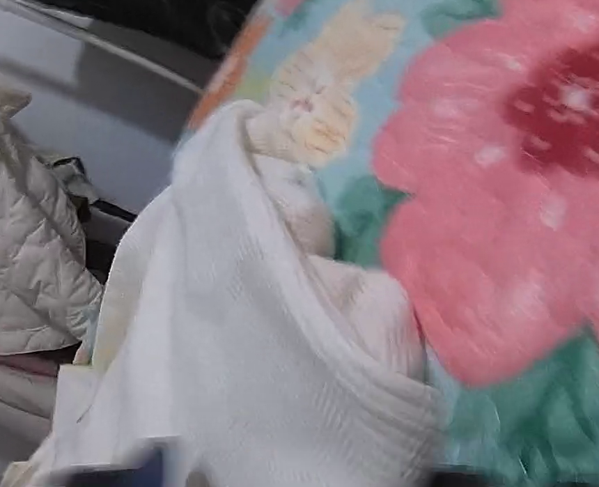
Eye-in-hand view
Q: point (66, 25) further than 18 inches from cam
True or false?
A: true
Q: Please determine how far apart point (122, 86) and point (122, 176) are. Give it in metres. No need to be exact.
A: Straight line: 0.21 metres.
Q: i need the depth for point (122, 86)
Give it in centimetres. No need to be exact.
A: Depth: 108 centimetres.
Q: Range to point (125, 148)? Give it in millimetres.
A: I'd estimate 1121 millimetres.
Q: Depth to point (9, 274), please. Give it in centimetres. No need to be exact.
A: 76 centimetres from the camera.
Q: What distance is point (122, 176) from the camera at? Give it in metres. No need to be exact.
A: About 1.14 metres.
